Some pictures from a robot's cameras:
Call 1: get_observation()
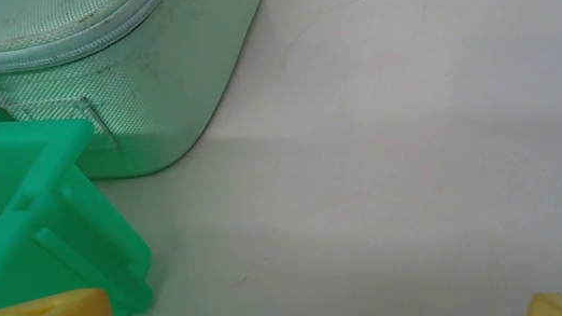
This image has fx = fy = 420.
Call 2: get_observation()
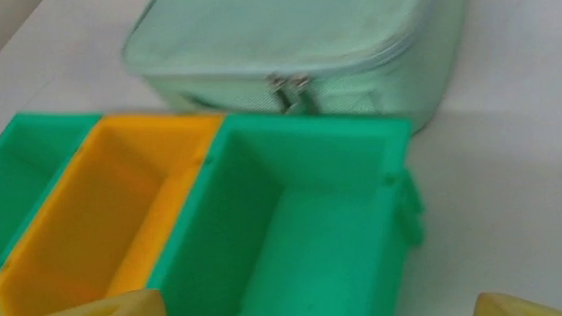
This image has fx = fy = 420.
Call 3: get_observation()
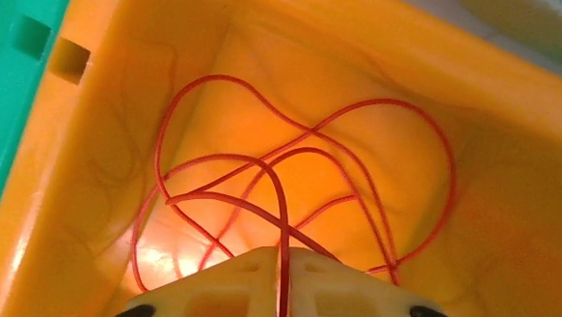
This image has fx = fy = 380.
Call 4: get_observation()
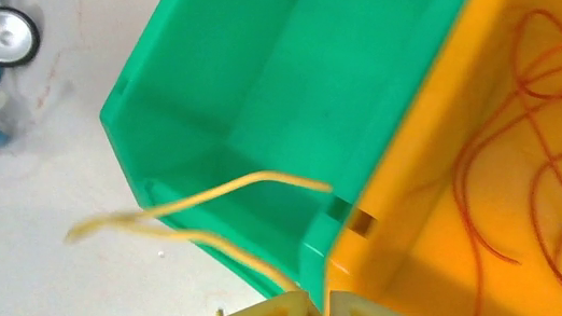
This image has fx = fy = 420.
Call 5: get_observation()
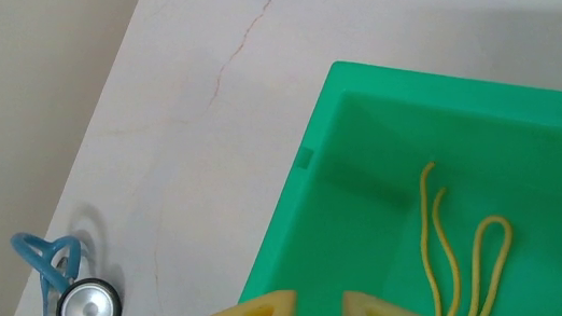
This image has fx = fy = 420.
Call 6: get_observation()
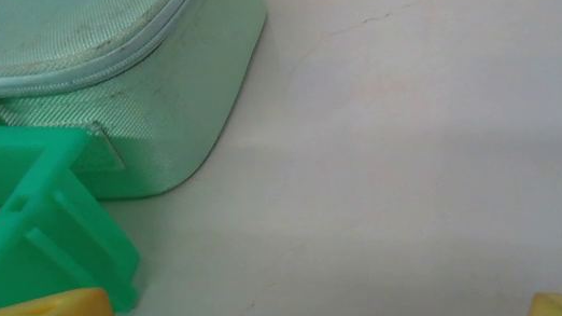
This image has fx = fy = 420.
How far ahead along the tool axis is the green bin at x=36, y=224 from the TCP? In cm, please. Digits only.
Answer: 4.2
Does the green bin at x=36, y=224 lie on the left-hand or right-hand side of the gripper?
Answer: left
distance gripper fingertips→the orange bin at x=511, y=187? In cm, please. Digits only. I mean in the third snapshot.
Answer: 6.6
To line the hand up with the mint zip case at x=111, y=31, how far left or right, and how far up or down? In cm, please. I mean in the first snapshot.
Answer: left: 8.6 and up: 4.2
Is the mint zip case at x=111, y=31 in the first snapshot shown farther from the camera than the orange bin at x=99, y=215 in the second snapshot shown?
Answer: No
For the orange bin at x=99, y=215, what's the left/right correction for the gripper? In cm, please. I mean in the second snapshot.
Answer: left: 16.4
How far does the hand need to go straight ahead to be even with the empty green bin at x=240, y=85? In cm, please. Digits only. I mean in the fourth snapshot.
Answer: 16.0
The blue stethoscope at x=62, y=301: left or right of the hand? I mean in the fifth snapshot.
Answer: left
